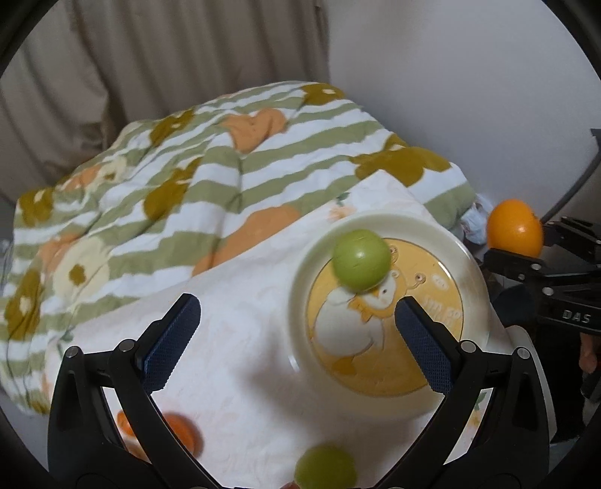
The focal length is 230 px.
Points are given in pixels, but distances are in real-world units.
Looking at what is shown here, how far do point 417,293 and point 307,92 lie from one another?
87.3 cm

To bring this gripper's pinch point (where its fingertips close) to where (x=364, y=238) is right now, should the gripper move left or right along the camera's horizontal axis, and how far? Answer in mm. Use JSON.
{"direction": "right", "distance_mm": 55}

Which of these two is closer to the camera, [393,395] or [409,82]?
[393,395]

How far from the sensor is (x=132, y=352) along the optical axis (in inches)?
2.24

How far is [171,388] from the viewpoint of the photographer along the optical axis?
0.167 metres

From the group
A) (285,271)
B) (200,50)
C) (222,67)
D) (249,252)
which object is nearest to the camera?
(285,271)

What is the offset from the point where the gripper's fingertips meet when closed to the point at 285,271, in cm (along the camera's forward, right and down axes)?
(10.4, -1.4, 0.7)

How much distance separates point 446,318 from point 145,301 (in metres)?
0.345

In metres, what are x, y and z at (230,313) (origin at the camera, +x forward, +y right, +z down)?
(0.213, -0.069, 0.082)

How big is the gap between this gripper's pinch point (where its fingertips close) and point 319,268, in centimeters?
9.2

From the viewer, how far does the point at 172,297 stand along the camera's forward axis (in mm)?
231

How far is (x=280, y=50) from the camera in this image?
955mm

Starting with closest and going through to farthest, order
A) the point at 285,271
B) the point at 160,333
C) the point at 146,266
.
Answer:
the point at 160,333, the point at 285,271, the point at 146,266

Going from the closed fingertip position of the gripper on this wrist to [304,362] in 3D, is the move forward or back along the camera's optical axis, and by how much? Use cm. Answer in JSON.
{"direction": "forward", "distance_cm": 3.0}

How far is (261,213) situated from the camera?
0.476m

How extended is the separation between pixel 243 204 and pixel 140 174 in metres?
0.436

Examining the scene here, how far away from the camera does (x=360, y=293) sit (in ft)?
0.684

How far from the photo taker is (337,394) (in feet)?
0.479

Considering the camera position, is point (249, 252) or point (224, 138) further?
point (224, 138)

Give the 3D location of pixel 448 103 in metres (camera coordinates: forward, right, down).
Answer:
(0.524, 0.461, -0.391)

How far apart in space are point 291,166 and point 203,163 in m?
0.236

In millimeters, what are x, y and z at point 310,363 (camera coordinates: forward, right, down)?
(166, 9, 108)

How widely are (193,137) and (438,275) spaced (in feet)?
2.724

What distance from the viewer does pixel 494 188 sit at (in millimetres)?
499

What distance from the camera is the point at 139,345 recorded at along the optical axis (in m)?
0.061

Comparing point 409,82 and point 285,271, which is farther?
point 409,82

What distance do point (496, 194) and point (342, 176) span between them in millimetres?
500
